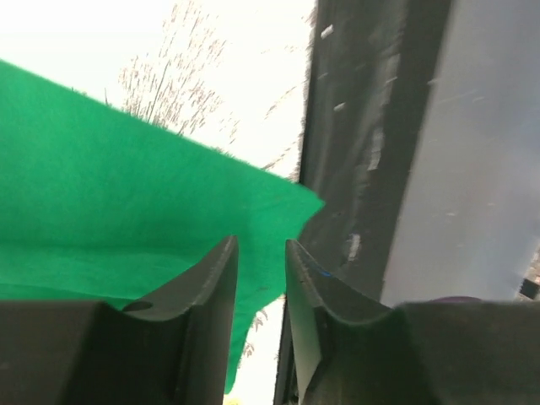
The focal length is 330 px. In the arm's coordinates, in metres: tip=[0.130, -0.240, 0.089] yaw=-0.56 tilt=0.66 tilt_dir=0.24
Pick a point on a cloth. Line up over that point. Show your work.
Cloth: at (115, 202)
Where the gripper would land: (204, 190)
Error right in the image ≈ -0.053 m
Error up in the image ≈ 0.001 m
Image right, in the arm's axes = (cos(yaw), sin(yaw)) = (cos(-0.56), sin(-0.56)) = (0.847, -0.531)
Image up, in the arm's axes = (-sin(yaw), cos(yaw)) = (0.531, 0.847)
Move = error right * image right + error up * image up = -0.053 * (0.847, -0.531) + 0.001 * (0.531, 0.847) = (-0.044, 0.029) m
Target = tip + move = (0.130, -0.240) + (-0.044, 0.029) = (0.086, -0.211) m
Length of the move = sqrt((-0.044)^2 + 0.029^2) = 0.053 m
Lined up to begin with (within 0.02 m)? 0.053 >= 0.02, so no
